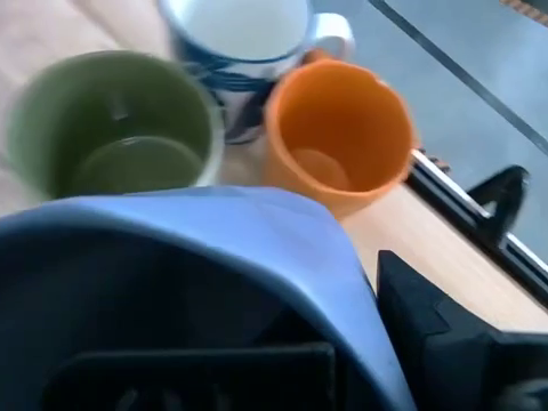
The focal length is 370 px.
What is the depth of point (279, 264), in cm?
6.2
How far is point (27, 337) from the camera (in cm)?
8.2
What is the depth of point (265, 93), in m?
0.217
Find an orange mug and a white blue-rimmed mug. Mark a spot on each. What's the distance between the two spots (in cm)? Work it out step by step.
Orange mug: pixel (340, 129), depth ≈ 26.4 cm
White blue-rimmed mug: pixel (241, 39), depth ≈ 19.7 cm
Gap in the image plane ≈ 6.6 cm
Depth gap = 26.4 - 19.7 = 6.7 cm
Total distance = sqrt(gap in the image plane^2 + depth gap^2) = sqrt(6.6^2 + 6.7^2) = 9.4 cm
